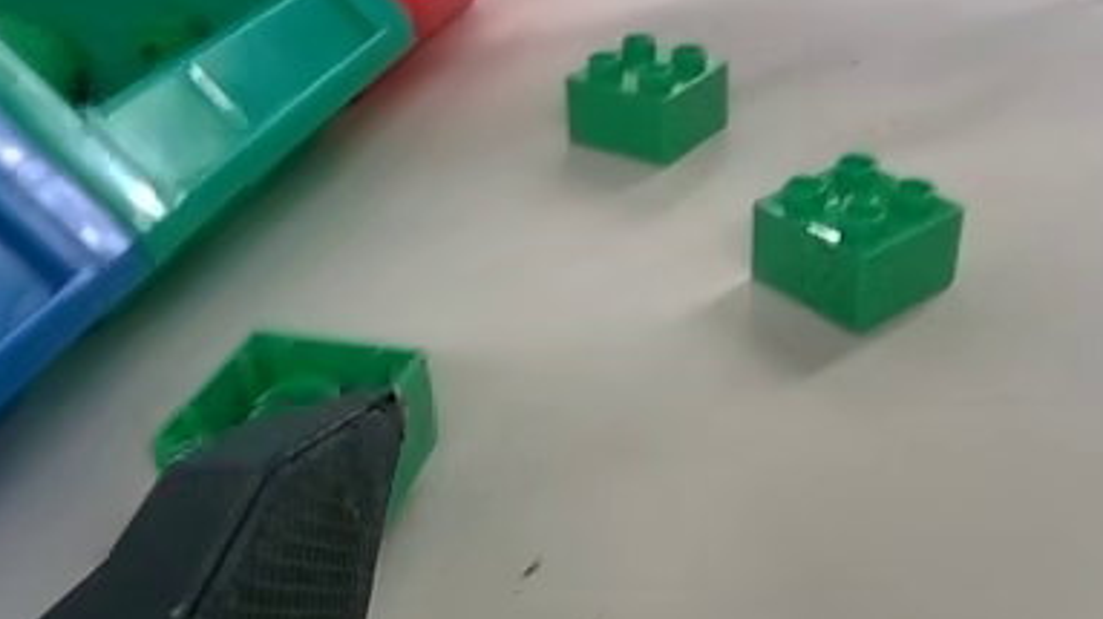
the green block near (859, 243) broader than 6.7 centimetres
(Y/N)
N.
